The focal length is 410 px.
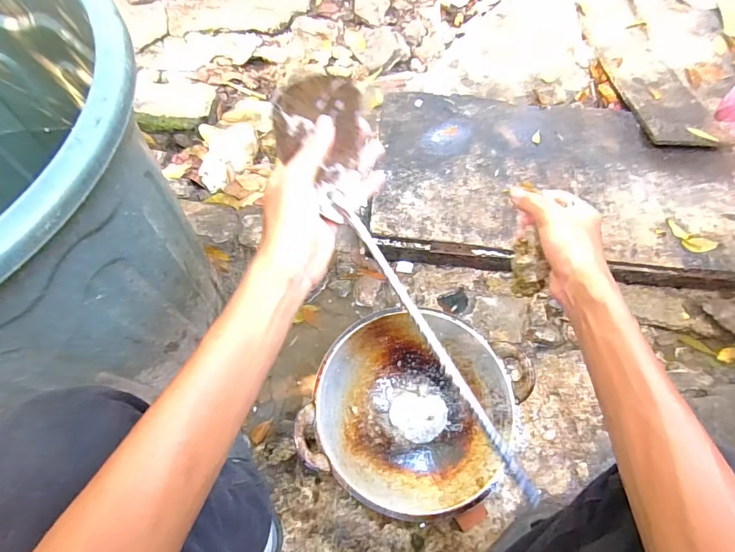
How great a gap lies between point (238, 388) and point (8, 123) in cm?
63.1

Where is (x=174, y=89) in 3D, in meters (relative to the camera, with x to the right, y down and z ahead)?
(-0.518, -0.501, 1.128)

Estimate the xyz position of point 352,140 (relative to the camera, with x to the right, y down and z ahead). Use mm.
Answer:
(-13, -121, 371)

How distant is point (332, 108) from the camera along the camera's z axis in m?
0.340

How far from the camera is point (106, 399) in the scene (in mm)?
290

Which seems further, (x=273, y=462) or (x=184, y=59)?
(x=184, y=59)

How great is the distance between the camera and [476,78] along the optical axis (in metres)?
1.186

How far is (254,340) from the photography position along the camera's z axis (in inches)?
10.95

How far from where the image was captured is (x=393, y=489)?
659 mm

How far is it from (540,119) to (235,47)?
89.3cm

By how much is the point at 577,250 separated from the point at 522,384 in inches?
16.47

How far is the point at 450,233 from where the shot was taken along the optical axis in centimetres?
85.2

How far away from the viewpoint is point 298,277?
30.8cm

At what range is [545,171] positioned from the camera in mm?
951

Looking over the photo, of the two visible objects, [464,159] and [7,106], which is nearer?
[7,106]

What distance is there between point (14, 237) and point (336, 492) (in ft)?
1.976

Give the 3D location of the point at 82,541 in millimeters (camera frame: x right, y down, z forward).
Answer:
(-139, 130, 206)

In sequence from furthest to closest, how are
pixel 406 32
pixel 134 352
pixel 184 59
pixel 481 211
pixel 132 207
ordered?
pixel 406 32 > pixel 184 59 > pixel 481 211 > pixel 134 352 > pixel 132 207

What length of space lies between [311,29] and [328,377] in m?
1.101

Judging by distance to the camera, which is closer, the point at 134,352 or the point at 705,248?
the point at 134,352

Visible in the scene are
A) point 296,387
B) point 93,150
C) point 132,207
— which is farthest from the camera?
point 296,387

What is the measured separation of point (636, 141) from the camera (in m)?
0.984

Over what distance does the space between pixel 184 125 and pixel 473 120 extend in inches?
28.82
